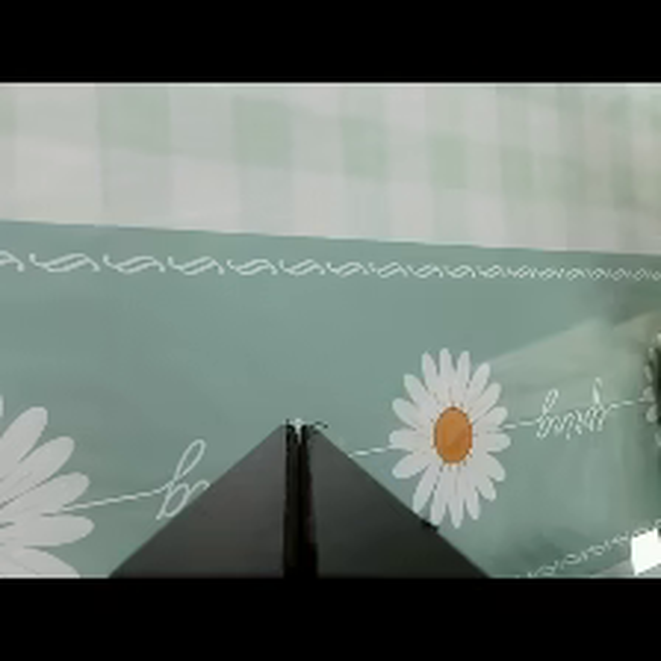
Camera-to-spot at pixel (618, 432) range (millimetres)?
597 millimeters.
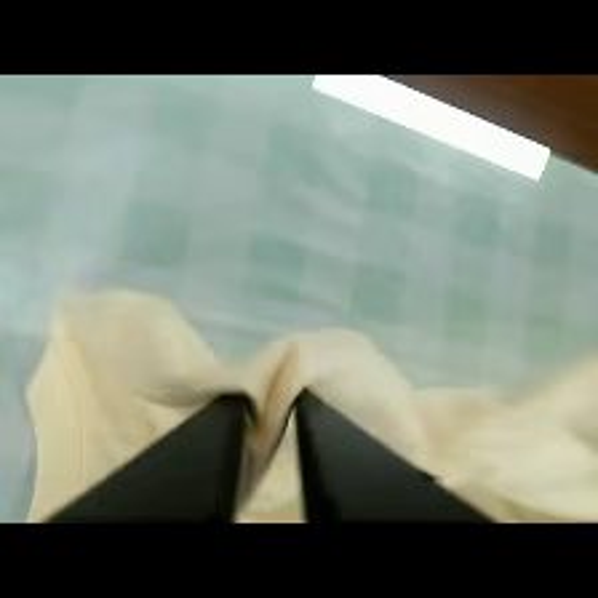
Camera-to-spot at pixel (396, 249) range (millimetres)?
427 millimeters.
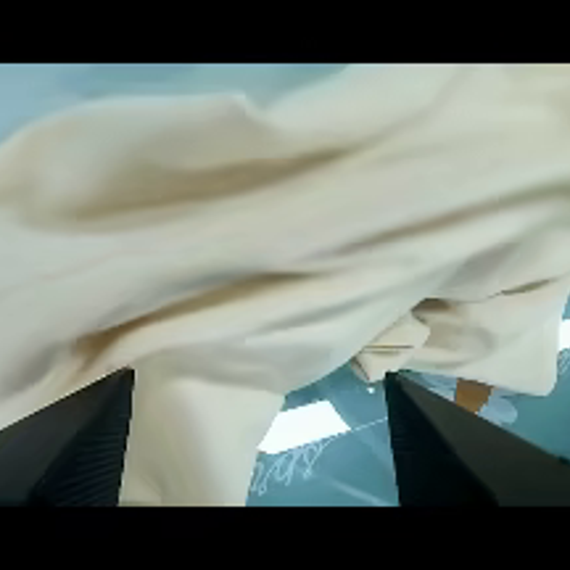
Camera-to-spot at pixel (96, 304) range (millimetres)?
232 millimeters.
